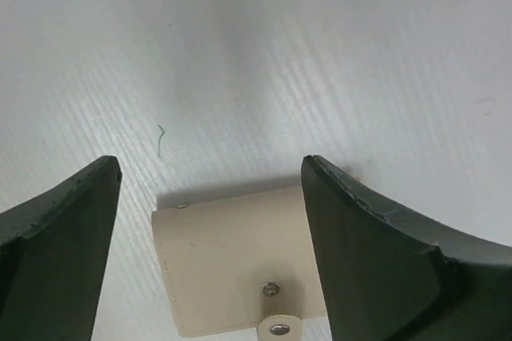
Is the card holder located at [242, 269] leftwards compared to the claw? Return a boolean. false
